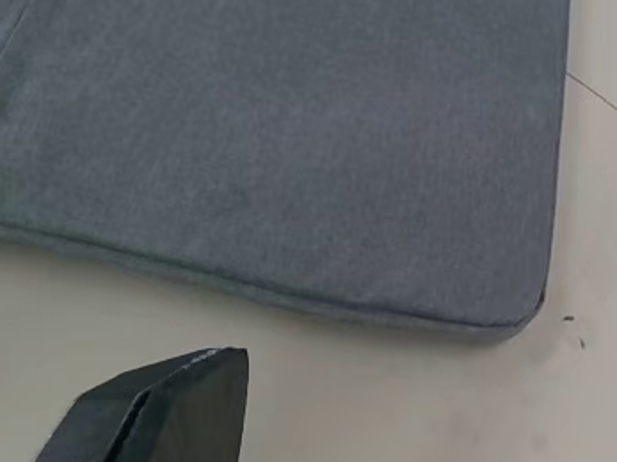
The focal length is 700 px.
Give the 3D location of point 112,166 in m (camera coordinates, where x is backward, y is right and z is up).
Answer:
(-0.230, -0.060, 0.020)

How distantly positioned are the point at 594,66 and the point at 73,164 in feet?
0.777

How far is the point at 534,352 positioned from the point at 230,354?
185 mm

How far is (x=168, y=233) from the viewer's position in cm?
22.4

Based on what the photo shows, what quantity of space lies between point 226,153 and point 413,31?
0.301ft

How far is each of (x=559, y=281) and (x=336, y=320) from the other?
0.308 feet

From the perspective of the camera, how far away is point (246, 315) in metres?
0.244

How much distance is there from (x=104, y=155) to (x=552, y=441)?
0.594 feet

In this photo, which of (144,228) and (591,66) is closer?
(144,228)

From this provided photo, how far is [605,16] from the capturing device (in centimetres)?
34.3

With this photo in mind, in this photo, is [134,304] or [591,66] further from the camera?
[591,66]

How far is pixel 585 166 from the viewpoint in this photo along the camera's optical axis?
29.9cm

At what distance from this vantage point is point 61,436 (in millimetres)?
71

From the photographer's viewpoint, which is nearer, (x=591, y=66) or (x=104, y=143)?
(x=104, y=143)

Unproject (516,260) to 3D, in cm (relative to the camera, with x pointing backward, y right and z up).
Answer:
(-24.0, 7.3, -1.0)

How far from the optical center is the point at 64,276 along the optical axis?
242 millimetres

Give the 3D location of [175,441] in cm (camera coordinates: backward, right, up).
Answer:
(-7.3, -1.4, -2.2)

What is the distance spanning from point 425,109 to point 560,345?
0.104 m

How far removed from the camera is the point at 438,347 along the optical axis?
0.822 feet

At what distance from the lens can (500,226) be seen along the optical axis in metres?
0.245

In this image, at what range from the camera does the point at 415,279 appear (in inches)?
9.11
